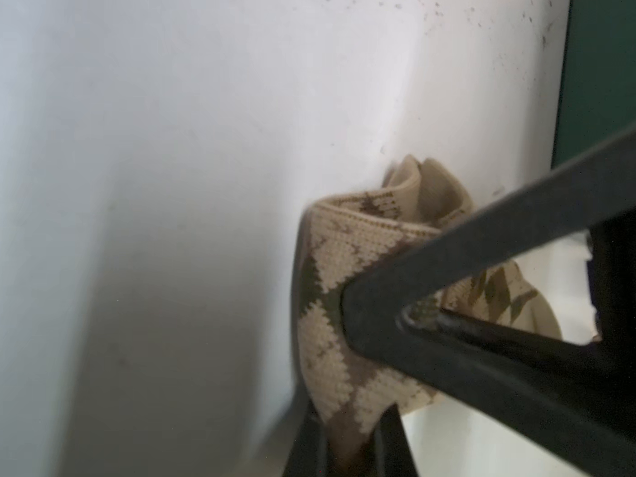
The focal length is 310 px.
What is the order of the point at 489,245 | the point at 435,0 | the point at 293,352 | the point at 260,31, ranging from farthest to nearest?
the point at 435,0, the point at 293,352, the point at 260,31, the point at 489,245

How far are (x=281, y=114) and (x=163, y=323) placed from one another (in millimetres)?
56

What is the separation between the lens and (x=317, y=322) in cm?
8.1

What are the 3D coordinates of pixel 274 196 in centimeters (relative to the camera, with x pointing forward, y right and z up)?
(8.6, -1.1, 1.1)

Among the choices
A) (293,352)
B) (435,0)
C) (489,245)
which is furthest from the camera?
(435,0)

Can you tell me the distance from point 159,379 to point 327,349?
0.129ft

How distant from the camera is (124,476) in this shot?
7.3 cm

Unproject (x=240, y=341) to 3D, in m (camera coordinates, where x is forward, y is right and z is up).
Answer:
(0.086, -0.021, -0.026)

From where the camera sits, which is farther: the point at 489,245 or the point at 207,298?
the point at 207,298

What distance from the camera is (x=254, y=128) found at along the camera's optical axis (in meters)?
0.079

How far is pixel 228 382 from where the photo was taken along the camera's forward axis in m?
0.086

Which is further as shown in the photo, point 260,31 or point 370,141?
point 370,141

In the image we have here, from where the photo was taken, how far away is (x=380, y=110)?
0.349ft

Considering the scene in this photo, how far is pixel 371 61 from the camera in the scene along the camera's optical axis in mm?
101

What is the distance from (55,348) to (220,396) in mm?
38

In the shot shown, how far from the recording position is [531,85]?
0.205 m

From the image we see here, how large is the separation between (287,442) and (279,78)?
4.05 inches

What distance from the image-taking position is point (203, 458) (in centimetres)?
8.4

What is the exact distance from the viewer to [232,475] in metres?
0.090

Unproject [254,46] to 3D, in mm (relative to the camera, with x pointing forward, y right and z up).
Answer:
(76, -15, 45)

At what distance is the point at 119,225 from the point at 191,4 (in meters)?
0.047
